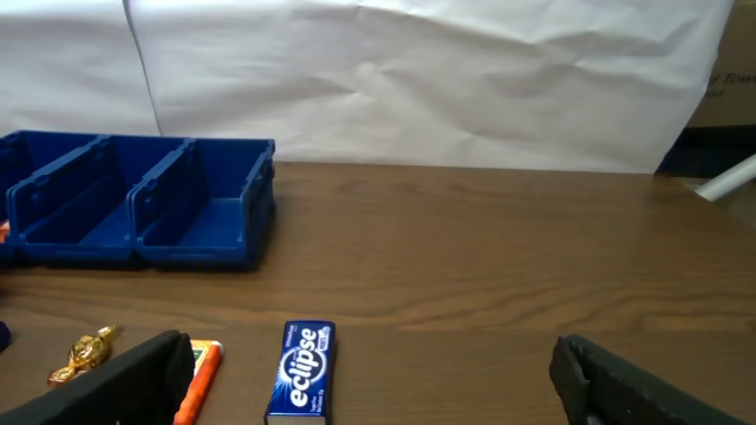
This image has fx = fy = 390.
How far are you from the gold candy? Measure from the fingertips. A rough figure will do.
~11 inches

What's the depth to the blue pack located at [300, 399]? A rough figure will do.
~9 inches

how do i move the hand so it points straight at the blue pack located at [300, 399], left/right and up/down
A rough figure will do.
Left 2 inches; down 5 inches

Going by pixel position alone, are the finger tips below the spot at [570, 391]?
No

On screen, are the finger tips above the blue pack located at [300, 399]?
Yes

